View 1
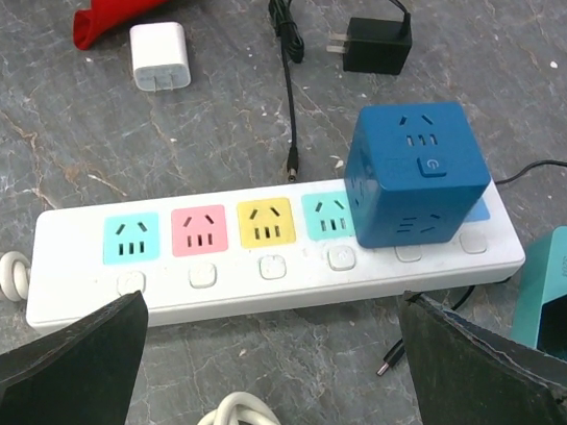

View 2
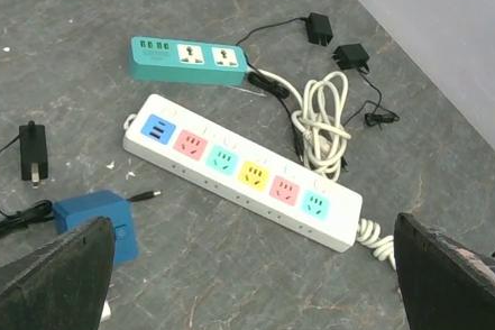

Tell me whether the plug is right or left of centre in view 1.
right
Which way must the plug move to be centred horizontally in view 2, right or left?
right
